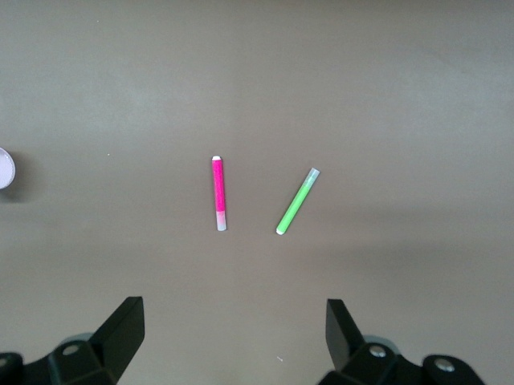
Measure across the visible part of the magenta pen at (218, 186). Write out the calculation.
Physical span ≈ 13.3 cm
Edge pixels: (216, 155), (221, 230)
Span in the image = √((221 − 216)² + (230 − 155)²) = 75 px
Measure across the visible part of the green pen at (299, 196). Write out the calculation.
Physical span ≈ 13.3 cm
Edge pixels: (278, 233), (316, 169)
Span in the image = √((316 − 278)² + (233 − 169)²) = 74 px
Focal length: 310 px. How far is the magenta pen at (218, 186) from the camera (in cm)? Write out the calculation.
Distance = focal length × physical span / span in the image = 310 × 13.3 / 75 = 55.0 cm
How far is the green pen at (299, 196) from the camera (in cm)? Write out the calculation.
Distance = focal length × physical span / span in the image = 310 × 13.3 / 74 = 55.7 cm
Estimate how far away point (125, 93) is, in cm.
53.1
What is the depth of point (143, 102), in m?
0.533
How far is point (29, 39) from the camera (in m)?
0.519
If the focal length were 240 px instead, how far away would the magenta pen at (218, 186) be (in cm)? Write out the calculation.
Distance = focal length × physical span / span in the image = 240 × 13.3 / 75 = 42.6 cm
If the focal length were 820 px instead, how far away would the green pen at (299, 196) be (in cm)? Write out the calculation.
Distance = focal length × physical span / span in the image = 820 × 13.3 / 74 = 147.4 cm
